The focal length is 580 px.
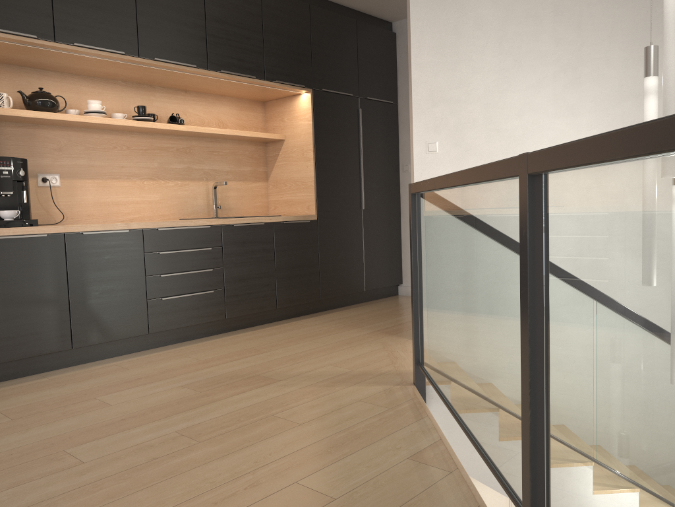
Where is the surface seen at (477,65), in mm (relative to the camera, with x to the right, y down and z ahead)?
(905, -1212, 3778)

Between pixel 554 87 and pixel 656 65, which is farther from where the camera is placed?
pixel 554 87

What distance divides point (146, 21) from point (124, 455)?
2.78 metres

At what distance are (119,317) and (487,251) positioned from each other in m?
2.71

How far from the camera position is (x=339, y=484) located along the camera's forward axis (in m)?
1.90

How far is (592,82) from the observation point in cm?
382

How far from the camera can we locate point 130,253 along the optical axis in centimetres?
373

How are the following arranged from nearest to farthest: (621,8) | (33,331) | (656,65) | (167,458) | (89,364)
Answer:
(167,458)
(656,65)
(33,331)
(89,364)
(621,8)

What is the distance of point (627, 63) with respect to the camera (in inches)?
150

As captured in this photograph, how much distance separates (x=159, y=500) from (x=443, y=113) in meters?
2.87

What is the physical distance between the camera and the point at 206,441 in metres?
2.29

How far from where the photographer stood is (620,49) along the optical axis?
3.81 metres

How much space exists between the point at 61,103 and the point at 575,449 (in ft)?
12.8

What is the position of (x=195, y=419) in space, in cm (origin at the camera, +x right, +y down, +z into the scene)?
(-62, 72, 254)

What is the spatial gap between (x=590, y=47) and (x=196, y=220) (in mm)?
2875

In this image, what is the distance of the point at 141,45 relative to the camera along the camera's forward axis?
3.75m

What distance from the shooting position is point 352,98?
5.27 meters

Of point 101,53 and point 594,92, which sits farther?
point 594,92

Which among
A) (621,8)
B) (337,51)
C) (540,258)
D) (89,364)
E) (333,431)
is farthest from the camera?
(337,51)

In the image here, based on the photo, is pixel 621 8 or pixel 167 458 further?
pixel 621 8

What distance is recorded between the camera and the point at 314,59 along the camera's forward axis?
4901mm

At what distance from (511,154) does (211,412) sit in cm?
249

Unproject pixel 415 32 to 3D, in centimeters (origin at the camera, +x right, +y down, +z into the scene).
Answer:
(50, -141, 375)
